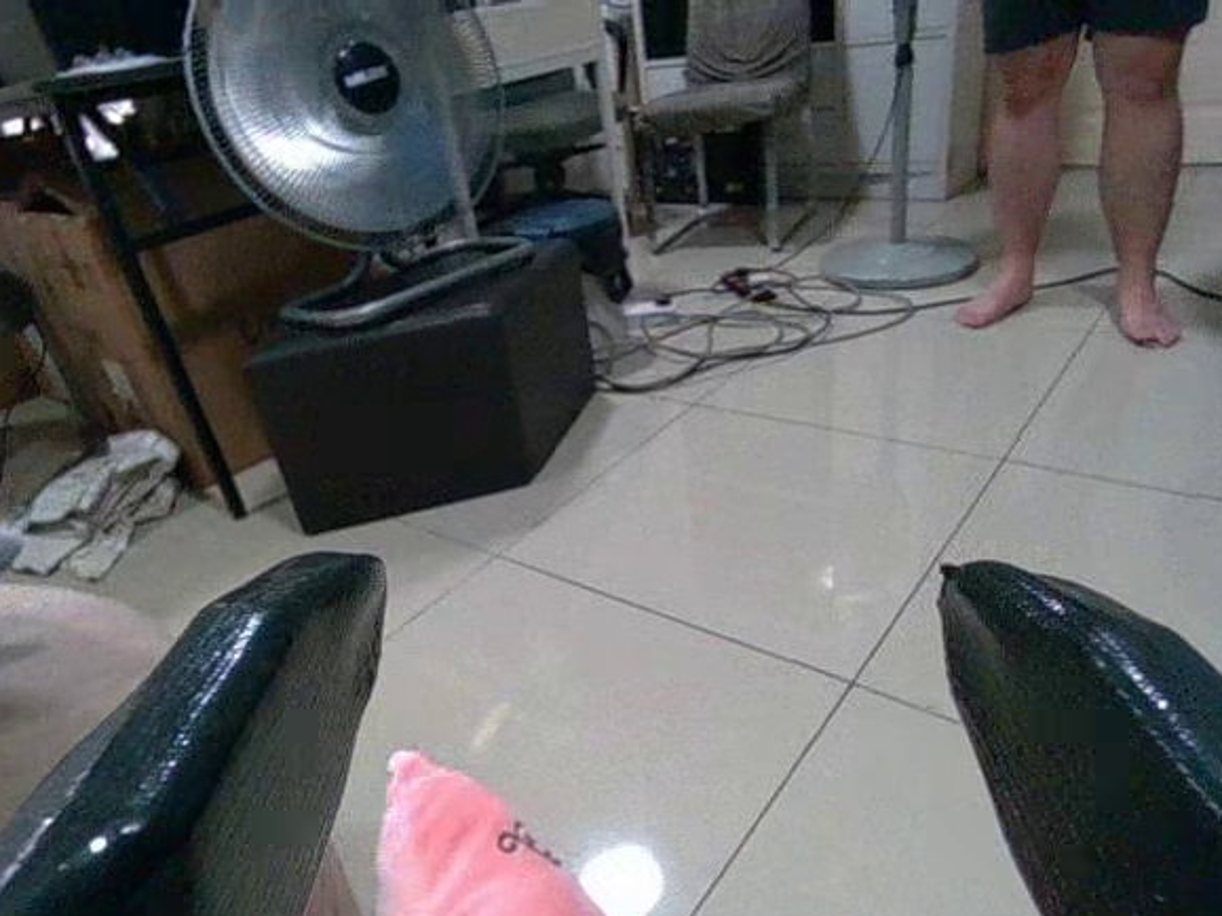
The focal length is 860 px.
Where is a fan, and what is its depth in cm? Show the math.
Position in the image: (351, 115)
Opposite edges: (228, 172), (500, 120)
Apparent size = √((500 - 228)² + (172 - 120)²) = 277 px
Real size ≈ 40.5 cm
Distance = focal length · real size / apparent size = 860 · 40.5 / 277 = 125.7 cm
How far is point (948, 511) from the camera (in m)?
1.148
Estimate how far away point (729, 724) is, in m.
0.909
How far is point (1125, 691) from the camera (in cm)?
7.1
